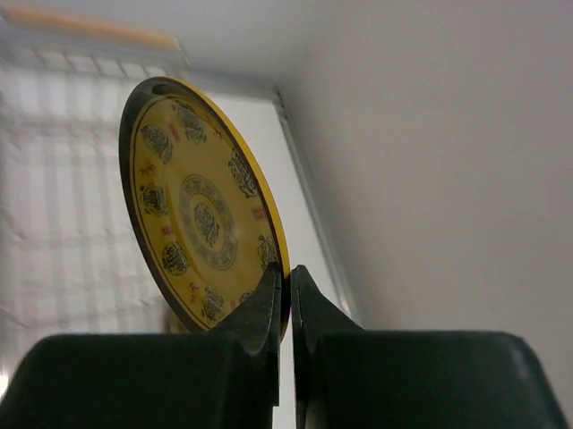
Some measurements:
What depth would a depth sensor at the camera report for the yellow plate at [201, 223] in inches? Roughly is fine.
8 inches

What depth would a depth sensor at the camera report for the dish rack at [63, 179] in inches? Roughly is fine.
16 inches

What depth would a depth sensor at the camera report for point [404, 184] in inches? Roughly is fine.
20 inches

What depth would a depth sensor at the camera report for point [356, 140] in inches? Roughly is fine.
23 inches

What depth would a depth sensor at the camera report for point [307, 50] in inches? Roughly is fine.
26 inches

